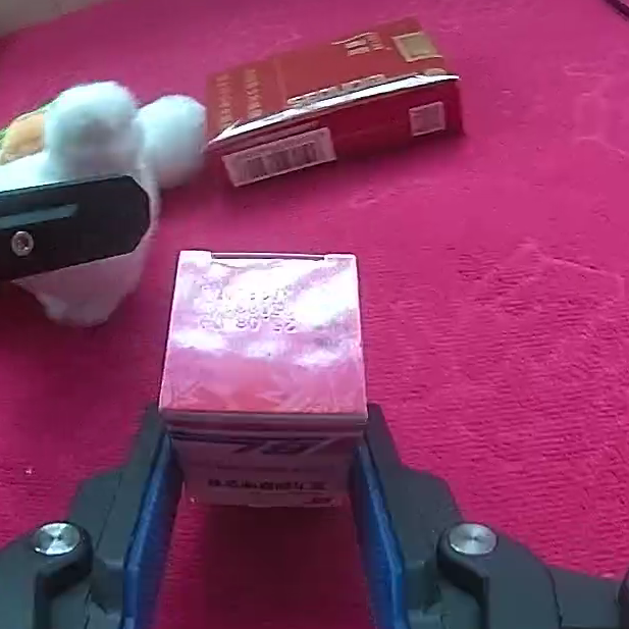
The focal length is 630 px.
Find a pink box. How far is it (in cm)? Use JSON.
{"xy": [262, 401], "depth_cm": 9.8}
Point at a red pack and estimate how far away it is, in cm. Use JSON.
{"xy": [381, 88], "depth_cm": 19.2}
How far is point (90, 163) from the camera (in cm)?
14.9
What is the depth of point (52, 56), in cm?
36.8
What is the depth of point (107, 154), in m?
0.150
